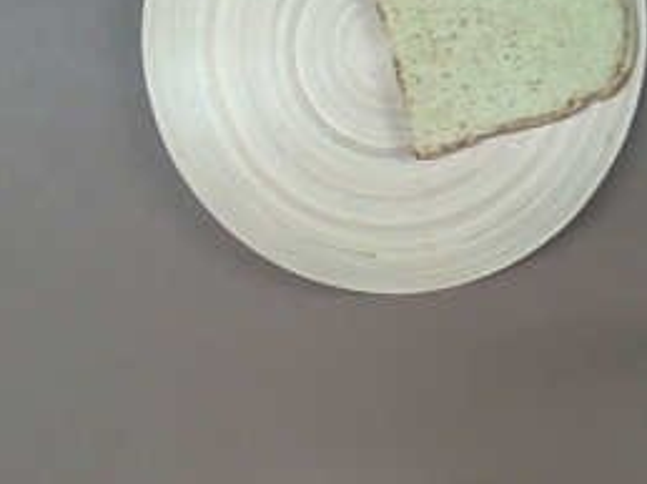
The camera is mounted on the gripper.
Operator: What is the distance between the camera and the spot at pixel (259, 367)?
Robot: about 26 in
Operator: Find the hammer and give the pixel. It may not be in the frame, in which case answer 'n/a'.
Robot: n/a
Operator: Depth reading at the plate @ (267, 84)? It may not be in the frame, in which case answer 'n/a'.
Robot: about 24 in
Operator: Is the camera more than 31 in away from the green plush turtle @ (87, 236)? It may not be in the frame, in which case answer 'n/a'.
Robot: n/a
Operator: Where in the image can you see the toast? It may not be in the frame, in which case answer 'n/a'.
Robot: (507, 33)
